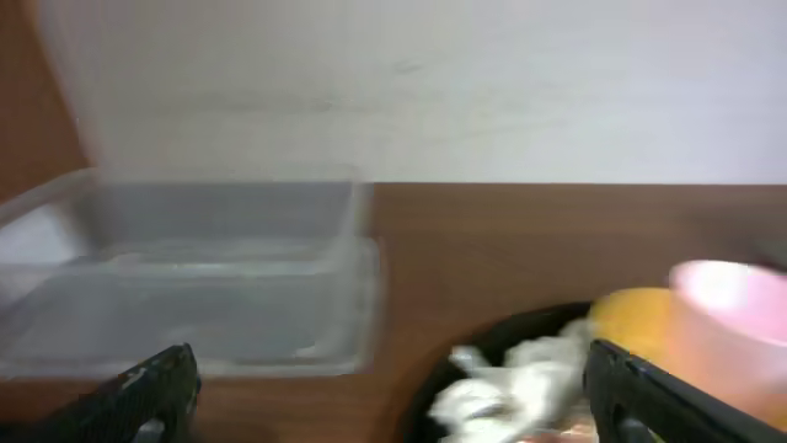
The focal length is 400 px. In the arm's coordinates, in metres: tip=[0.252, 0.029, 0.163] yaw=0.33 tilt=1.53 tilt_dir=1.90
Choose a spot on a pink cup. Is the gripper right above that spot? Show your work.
Pink cup: pixel (726, 351)
Spot straight below the gripper: below the image
Gap right in the image: about 0.187 m
Gap up in the image: about 0.095 m
Image right, in the arm's axes = (cos(yaw), sin(yaw)) = (cos(0.33), sin(0.33)) = (0.946, 0.324)
Image up, in the arm's axes = (-sin(yaw), cos(yaw)) = (-0.324, 0.946)
Move = gap right * image right + gap up * image up = 0.187 * (0.946, 0.324) + 0.095 * (-0.324, 0.946) = (0.146, 0.150) m
New position = tip + move = (0.252, 0.029) + (0.146, 0.150) = (0.398, 0.179) m
Length of the move = sqrt(0.146^2 + 0.150^2) = 0.209 m
Lined up (within 0.02 m)? 0.209 >= 0.02, so no
